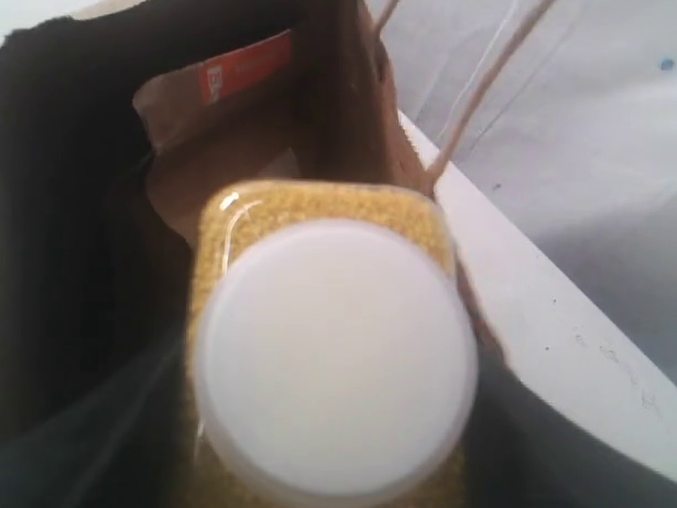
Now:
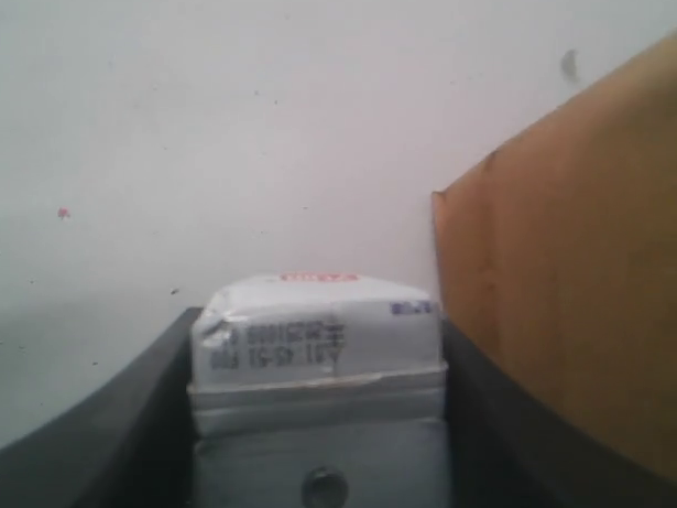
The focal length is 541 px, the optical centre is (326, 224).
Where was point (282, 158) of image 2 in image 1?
out of view
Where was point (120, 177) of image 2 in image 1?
out of view
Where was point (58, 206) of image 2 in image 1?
out of view
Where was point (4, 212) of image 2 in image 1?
out of view
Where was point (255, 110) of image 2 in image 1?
out of view
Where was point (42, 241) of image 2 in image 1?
out of view
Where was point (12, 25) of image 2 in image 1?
out of view
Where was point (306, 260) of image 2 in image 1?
out of view
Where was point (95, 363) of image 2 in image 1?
out of view
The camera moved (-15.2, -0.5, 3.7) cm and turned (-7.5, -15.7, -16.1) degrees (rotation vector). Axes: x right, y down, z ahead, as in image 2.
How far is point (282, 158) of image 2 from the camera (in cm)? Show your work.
Same point in image 1: out of view, so can't triangulate
Depth ≈ 37.3 cm
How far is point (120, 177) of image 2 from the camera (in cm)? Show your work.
Same point in image 1: out of view, so can't triangulate
Depth ≈ 36.0 cm
